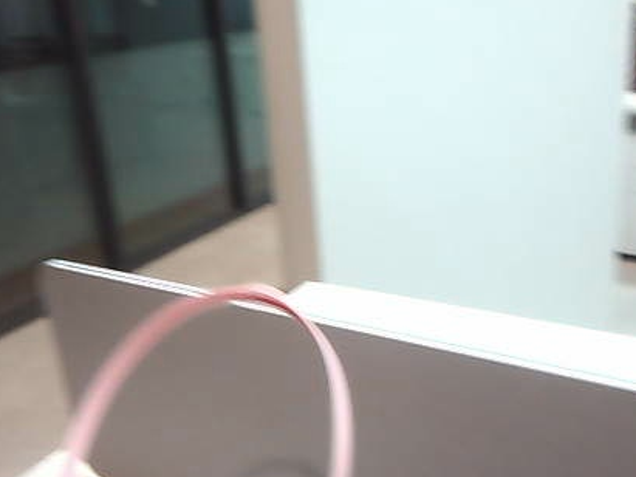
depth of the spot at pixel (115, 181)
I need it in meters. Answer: roughly 3.710 meters
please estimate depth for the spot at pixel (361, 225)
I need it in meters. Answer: roughly 2.093 meters
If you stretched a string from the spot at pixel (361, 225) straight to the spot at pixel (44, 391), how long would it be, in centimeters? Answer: roughly 147.3 centimeters
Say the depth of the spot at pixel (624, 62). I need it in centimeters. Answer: roughly 207.9 centimeters
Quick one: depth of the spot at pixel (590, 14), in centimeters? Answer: roughly 201.3 centimeters
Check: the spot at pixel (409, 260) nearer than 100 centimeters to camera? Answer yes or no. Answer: no
